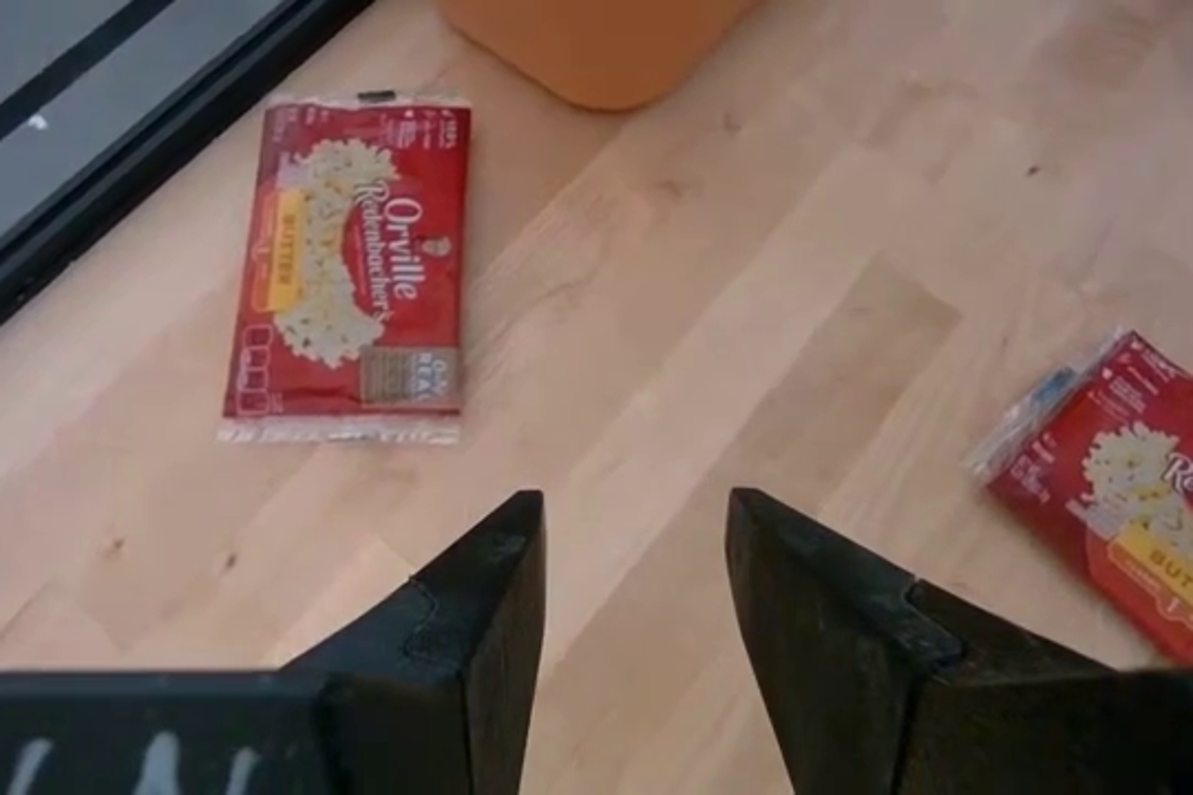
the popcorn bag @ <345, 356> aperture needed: 10.0 centimetres
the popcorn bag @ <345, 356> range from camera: 31.7 centimetres
